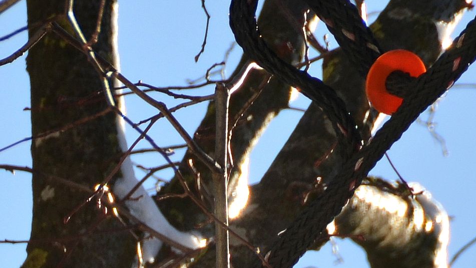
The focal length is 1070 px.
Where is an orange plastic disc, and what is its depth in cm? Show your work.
Position in the image: (383, 73)
Edges: (372, 105), (408, 50)
Span in the image = sqrt((408 - 372)^2 + (105 - 50)^2) = 66 px
Physical span ≈ 5.6 cm
Distance from the camera = focal length * physical span / span in the image = 1070 * 5.6 / 66 = 90.8 cm
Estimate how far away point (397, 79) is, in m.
0.911
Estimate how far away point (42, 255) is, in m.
1.351
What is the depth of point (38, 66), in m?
1.471
